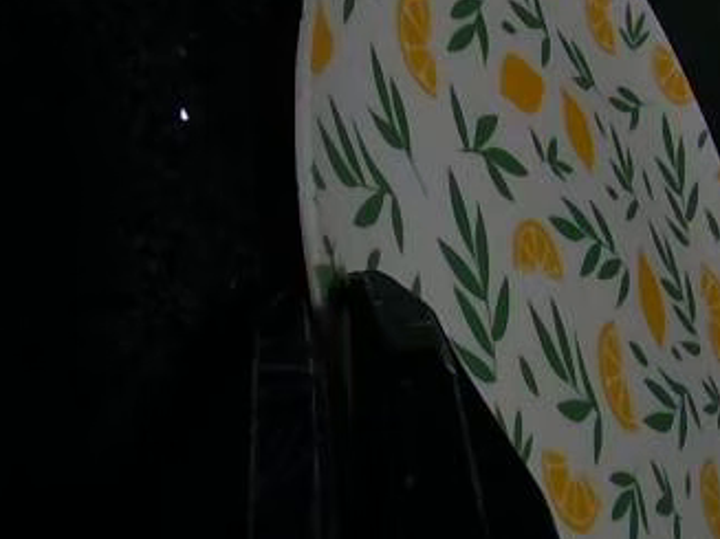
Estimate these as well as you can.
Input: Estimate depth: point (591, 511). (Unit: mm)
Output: Estimated at 179 millimetres.
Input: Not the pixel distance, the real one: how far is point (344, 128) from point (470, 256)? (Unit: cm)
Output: About 3.9 centimetres.
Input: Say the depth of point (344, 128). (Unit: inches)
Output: It's roughly 5.4 inches from the lens.
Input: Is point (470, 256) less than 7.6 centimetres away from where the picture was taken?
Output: no
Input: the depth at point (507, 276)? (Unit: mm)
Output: It's about 173 millimetres away.
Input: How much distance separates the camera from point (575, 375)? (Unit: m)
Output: That's 0.187 metres.
